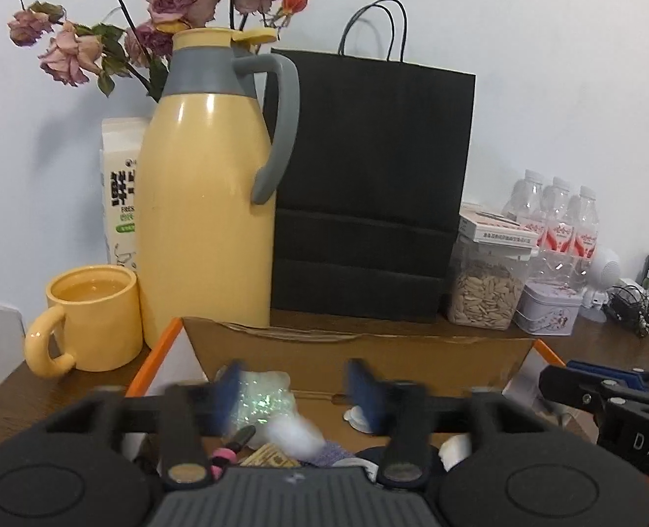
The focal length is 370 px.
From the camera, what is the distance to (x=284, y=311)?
479 millimetres

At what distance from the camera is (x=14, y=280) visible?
0.587 metres

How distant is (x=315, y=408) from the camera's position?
29.9 cm

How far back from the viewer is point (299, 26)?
46.1 cm

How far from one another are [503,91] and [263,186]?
1.473ft

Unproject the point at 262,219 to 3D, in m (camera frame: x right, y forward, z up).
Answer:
(-0.055, 0.324, 0.039)

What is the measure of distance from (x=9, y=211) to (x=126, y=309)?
20.96 inches

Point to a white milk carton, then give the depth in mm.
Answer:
[120, 189], 359 mm

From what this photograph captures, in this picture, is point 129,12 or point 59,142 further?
point 59,142

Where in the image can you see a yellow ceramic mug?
[95, 316]

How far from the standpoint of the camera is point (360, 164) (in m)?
0.430

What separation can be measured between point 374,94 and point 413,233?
17.7cm

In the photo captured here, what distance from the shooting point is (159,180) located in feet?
0.929

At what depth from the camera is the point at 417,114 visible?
1.325 ft

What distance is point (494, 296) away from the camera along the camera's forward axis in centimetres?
45.9

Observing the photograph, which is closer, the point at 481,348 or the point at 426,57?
the point at 481,348

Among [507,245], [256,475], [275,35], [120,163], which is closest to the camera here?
[256,475]

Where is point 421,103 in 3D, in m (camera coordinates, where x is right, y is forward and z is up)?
(0.118, 0.399, 0.190)

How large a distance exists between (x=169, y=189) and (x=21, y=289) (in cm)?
61.8
